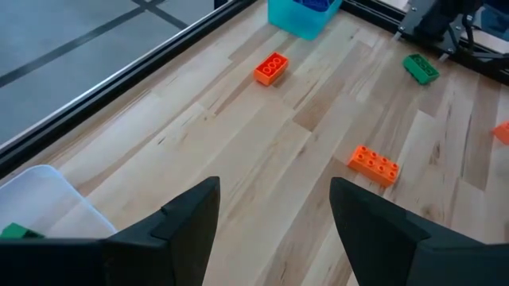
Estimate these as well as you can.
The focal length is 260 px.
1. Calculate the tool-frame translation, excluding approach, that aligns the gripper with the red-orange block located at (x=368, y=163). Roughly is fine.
In the tool frame, pointing the fingers straight at the red-orange block located at (x=368, y=163) calls for a shift of 15 cm right and 9 cm down.
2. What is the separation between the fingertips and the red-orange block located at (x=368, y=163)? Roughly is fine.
The gap from the gripper tips to the red-orange block located at (x=368, y=163) is around 29 cm.
